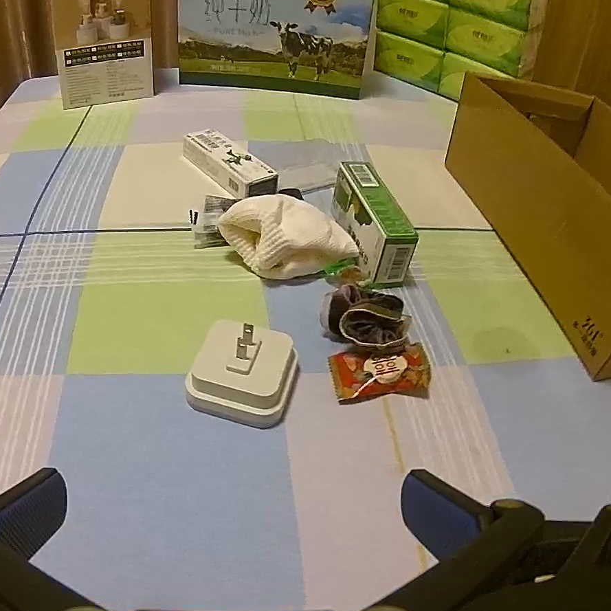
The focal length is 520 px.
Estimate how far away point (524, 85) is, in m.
0.472
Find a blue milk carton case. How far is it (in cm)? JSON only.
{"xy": [275, 26], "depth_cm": 61.5}
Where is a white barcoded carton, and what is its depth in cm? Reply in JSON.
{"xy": [227, 163], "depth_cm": 49.2}
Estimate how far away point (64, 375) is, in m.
0.346
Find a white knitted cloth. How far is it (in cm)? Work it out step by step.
Location: (284, 239)
Edges: (246, 198), (318, 271)
Span in the image = √((318 − 246)² + (271 − 198)²) = 103 px
Actual span ≈ 8.2 cm
Depth = focal length × actual span ÷ span in the image = 520 × 8.2 ÷ 103 = 41.4 cm
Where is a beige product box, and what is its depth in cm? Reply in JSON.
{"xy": [103, 40], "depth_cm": 57.9}
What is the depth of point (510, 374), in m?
0.354
